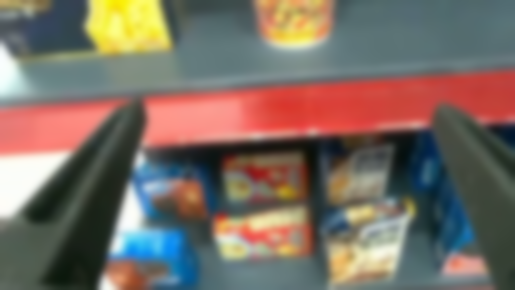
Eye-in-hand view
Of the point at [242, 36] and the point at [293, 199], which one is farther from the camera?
point at [293, 199]
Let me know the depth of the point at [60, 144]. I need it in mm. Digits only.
307
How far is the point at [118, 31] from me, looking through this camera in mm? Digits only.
321
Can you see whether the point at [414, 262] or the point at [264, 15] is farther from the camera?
point at [414, 262]
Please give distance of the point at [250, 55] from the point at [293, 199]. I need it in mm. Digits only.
411
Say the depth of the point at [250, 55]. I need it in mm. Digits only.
312
